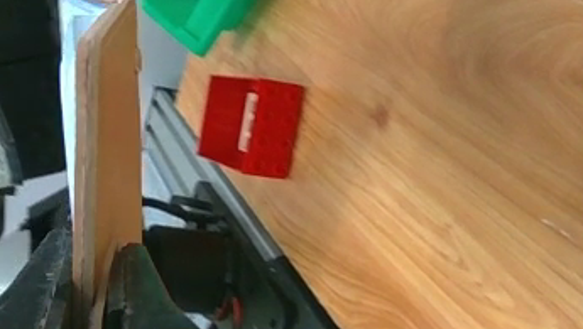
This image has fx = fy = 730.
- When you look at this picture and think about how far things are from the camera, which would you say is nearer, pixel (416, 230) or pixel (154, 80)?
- Pixel (416, 230).
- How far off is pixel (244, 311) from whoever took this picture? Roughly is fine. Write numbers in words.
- Fifty-one centimetres.
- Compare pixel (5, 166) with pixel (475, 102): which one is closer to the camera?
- Pixel (5, 166).
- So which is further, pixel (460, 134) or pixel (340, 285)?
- Pixel (340, 285).
